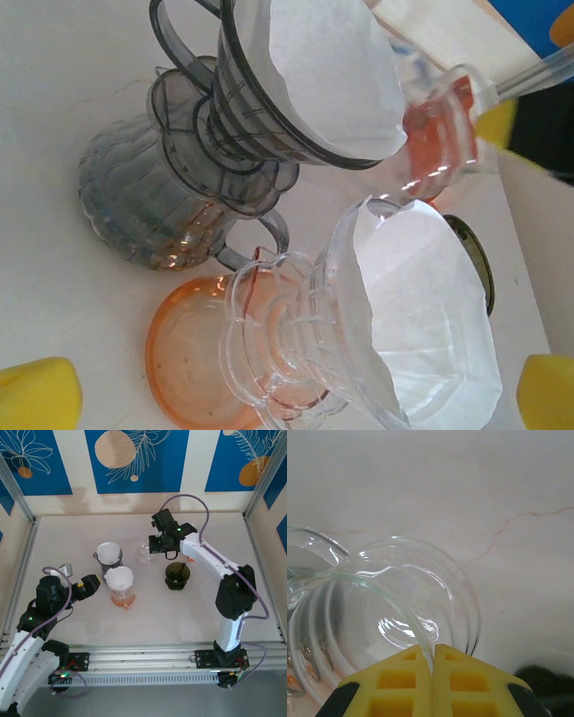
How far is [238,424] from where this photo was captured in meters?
0.297

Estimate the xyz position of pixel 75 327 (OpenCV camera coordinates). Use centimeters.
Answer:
(-12.1, 6.5, 25.2)

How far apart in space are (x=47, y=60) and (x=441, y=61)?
69.9 centimetres

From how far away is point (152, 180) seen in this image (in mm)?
241

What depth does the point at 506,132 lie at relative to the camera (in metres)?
0.299

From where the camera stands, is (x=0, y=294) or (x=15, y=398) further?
(x=0, y=294)

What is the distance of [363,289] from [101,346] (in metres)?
0.182

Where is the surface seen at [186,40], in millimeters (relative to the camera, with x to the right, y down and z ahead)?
(-89, -156, 391)

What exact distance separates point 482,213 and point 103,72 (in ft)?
1.949

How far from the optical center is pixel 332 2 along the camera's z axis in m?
0.199

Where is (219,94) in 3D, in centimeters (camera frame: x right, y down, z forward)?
(-3.0, -5.3, 19.5)

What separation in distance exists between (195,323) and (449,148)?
14.62 inches

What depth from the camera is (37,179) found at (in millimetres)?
266

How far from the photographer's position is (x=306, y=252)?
40.1 cm

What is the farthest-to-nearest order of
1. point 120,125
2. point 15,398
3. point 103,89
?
point 103,89, point 120,125, point 15,398

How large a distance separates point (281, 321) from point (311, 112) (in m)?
0.107

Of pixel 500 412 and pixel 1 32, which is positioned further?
pixel 500 412

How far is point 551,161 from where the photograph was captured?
0.279 meters

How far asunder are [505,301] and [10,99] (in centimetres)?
65.0

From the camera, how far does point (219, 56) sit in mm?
180

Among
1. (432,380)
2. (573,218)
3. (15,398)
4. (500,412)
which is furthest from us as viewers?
(573,218)

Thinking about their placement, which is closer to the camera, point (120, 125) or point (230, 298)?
point (230, 298)

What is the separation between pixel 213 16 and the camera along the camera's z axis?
42.5 cm
